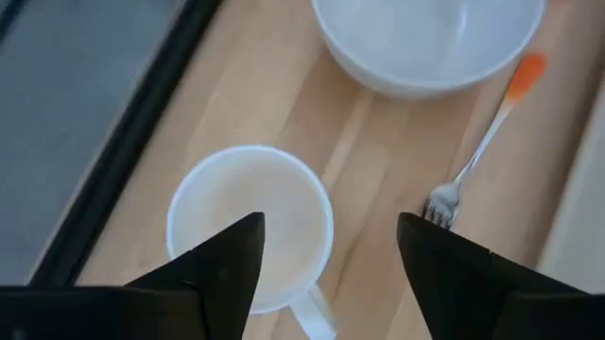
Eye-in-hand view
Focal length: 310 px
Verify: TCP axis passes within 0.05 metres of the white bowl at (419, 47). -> no
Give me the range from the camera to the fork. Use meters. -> 0.238
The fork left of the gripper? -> no
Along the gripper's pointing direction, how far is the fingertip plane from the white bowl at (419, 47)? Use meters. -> 0.183
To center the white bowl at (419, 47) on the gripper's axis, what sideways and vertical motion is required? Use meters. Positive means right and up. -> 0.086, 0.067
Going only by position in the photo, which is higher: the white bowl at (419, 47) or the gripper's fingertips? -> the white bowl at (419, 47)
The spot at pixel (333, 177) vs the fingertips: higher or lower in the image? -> higher
